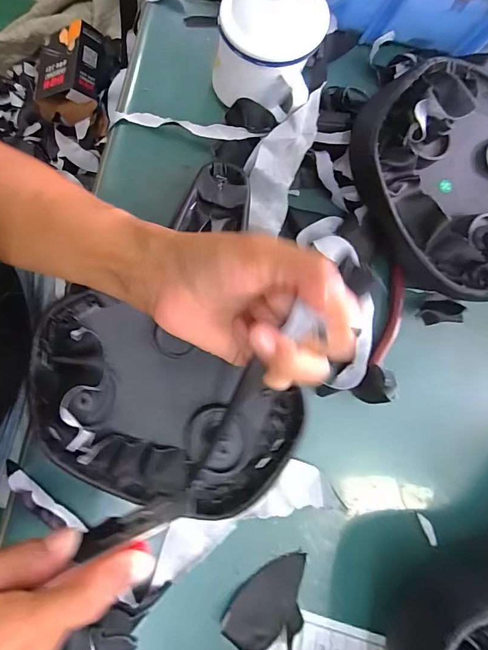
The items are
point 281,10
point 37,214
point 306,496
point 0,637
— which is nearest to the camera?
point 0,637

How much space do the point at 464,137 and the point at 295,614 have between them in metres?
0.374

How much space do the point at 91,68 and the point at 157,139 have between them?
0.449 metres

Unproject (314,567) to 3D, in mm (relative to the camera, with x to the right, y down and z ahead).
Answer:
(40, 158, 338)

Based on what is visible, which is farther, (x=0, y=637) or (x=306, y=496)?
(x=306, y=496)

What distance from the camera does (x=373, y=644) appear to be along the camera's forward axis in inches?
13.79

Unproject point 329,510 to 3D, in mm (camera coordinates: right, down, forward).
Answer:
(53, 123, 343)

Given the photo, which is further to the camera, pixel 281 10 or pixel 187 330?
pixel 281 10

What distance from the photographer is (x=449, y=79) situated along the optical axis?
28.6 centimetres

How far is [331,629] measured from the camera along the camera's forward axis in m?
0.345

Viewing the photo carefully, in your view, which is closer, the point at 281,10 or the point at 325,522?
the point at 281,10

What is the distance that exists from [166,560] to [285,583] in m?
0.084

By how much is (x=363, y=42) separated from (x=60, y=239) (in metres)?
0.376

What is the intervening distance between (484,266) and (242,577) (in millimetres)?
285

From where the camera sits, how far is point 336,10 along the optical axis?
337mm

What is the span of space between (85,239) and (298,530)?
0.265 metres

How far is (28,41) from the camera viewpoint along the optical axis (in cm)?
62.5

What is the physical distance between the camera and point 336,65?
1.202 feet

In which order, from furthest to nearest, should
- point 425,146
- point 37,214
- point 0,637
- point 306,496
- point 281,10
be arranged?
point 306,496, point 425,146, point 281,10, point 37,214, point 0,637

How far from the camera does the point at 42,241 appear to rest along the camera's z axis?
0.718 feet

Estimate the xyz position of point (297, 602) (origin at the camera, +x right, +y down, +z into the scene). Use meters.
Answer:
(0.027, 0.180, 0.336)

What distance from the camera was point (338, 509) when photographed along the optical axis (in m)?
0.342

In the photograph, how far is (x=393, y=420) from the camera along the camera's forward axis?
1.205 feet
